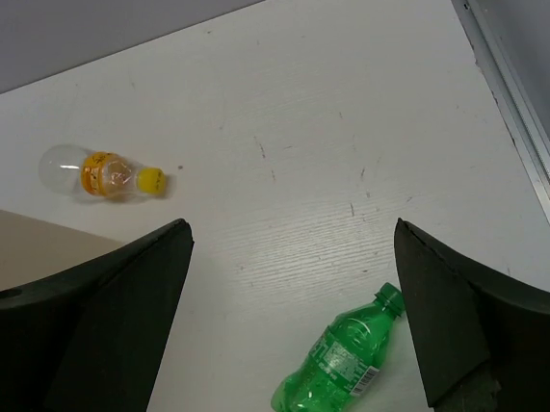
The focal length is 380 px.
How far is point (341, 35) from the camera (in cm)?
48.9
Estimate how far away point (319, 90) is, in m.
0.473
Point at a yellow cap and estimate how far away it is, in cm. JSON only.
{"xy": [151, 180], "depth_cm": 44.8}
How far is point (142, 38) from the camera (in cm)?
54.8
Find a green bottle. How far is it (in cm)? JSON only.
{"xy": [342, 364], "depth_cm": 32.5}
